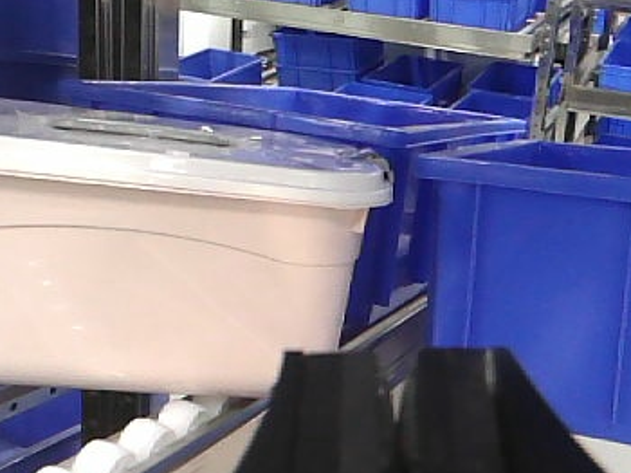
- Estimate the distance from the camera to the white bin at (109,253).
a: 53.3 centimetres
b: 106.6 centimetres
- a
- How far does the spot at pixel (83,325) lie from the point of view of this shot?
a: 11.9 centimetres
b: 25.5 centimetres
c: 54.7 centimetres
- c
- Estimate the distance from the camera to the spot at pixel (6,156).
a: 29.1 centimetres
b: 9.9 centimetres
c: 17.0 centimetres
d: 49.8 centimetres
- d
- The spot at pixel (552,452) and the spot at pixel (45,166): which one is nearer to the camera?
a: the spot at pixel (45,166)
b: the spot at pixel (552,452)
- b
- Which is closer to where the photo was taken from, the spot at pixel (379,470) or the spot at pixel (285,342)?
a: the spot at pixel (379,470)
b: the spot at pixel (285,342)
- a
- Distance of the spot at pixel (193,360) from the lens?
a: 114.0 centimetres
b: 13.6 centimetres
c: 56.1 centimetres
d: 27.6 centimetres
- c
